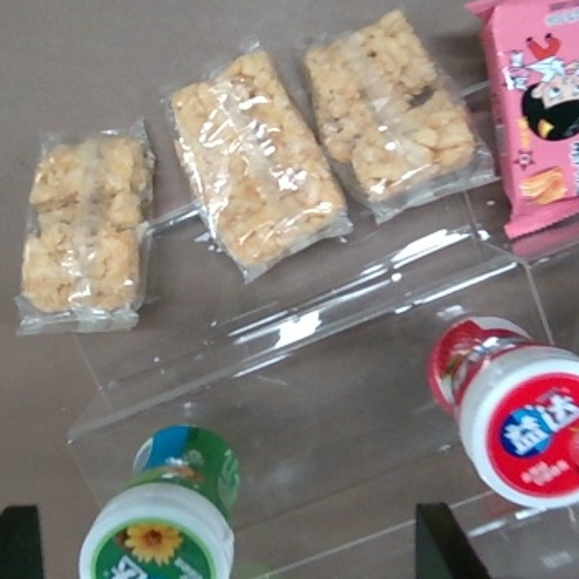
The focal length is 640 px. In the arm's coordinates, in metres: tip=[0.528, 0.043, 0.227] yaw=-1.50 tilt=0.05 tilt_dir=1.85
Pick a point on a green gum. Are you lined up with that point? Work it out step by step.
Green gum: pixel (156, 558)
Going straight down, the gripper lands at: (278, 325)
Error right in the image ≈ -0.037 m
Error up in the image ≈ -0.053 m
Image right, in the arm's axes = (cos(yaw), sin(yaw)) = (cos(-1.50), sin(-1.50)) = (0.071, -0.997)
Image up, in the arm's axes = (-sin(yaw), cos(yaw)) = (0.997, 0.071)
Move = error right × image right + error up × image up = -0.037 × (0.071, -0.997) + (-0.053) × (0.997, 0.071) = (-0.055, 0.033) m
Target = tip + move = (0.528, 0.043) + (-0.055, 0.033) = (0.473, 0.076) m
Distance to move = √((-0.055)² + 0.033²) = 0.064 m
Lined up (within 0.02 m)? 0.064 ≥ 0.02, so no
